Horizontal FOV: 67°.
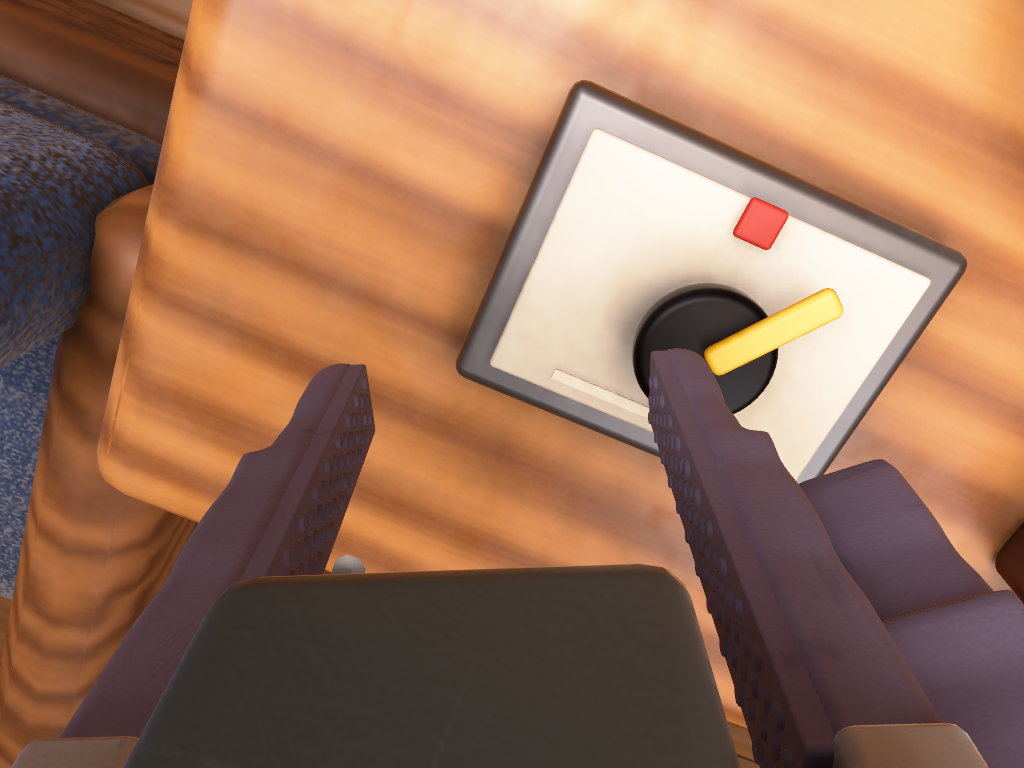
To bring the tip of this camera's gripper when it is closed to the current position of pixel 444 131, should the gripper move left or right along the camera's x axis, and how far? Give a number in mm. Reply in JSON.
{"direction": "left", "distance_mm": 27}

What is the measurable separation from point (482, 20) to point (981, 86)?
190 mm

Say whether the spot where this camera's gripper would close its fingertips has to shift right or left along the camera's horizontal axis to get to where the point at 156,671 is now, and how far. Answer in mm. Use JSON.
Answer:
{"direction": "left", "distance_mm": 39}

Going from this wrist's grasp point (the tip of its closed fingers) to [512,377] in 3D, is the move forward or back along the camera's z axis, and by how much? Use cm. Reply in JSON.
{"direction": "forward", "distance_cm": 15.8}

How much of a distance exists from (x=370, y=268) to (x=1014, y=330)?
27.7cm

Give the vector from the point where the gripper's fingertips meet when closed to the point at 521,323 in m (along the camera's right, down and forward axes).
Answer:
(0.004, -0.026, 0.144)

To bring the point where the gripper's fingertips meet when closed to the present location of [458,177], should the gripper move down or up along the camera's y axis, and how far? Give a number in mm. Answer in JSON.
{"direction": "up", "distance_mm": 87}

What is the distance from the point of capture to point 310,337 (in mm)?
349

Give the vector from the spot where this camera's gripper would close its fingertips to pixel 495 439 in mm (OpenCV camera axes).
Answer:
(-7, 25, 196)

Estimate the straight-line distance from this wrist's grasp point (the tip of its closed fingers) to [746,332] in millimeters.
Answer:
137

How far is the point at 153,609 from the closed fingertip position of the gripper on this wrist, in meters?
0.089

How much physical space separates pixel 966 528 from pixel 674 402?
0.302 metres

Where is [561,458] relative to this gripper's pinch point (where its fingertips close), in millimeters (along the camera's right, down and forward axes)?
(24, 34, 198)

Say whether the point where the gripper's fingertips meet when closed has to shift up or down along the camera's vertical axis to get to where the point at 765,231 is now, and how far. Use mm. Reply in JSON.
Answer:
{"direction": "up", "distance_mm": 59}

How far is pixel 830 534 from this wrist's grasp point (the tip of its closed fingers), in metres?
0.074

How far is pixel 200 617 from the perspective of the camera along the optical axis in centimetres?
9.4

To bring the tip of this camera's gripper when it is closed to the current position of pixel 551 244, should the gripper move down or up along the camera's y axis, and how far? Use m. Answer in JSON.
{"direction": "up", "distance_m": 0.056}

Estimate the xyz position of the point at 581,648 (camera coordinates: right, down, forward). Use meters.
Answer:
(0.004, 0.015, 0.043)

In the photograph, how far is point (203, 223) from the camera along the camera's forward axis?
0.331 m

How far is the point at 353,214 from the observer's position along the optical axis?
32.5cm
